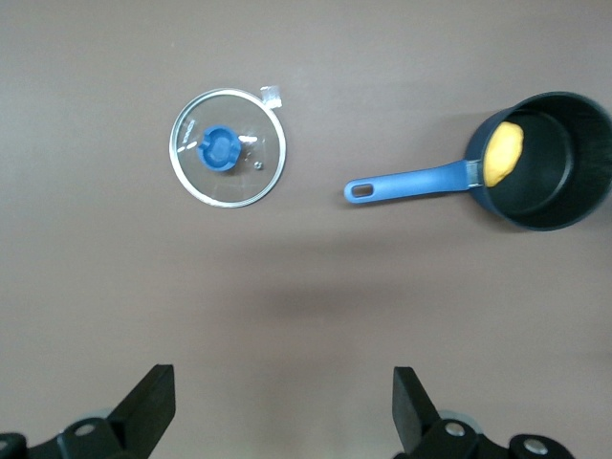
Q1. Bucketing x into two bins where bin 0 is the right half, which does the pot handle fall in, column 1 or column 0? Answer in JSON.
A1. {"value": "column 0"}

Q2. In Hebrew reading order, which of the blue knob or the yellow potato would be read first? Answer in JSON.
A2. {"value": "the yellow potato"}

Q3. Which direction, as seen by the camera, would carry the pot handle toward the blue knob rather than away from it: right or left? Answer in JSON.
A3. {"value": "left"}

